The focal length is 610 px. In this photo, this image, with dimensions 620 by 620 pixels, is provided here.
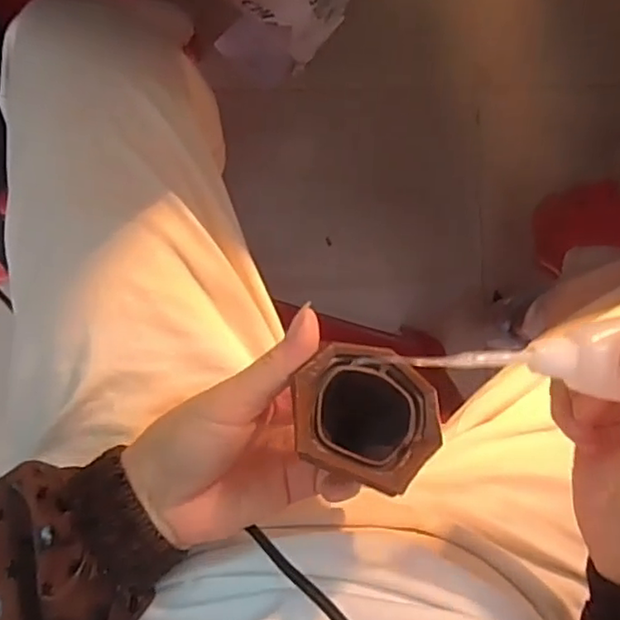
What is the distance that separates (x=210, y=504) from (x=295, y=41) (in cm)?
76.2

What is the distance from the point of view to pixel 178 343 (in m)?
0.34

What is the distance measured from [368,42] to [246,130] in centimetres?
22.4

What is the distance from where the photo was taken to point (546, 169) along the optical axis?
0.99 meters

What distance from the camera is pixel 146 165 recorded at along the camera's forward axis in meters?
0.33

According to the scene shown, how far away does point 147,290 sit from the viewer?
0.33m

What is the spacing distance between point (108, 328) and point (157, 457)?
83 millimetres

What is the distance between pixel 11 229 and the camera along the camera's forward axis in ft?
1.13

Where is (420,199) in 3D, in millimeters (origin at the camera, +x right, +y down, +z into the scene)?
(183, -181, 979)

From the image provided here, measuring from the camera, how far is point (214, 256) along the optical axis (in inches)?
14.00

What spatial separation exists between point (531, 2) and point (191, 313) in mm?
818

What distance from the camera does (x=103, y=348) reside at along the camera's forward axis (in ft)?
1.06

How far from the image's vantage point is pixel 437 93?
92.0 centimetres

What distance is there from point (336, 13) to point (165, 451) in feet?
2.42

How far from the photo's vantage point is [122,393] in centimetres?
33.0

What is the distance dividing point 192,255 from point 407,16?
694mm

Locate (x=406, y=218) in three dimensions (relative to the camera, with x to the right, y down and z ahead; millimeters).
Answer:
(160, -152, 992)

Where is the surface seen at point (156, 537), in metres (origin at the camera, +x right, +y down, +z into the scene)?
(-0.068, 0.101, 0.281)
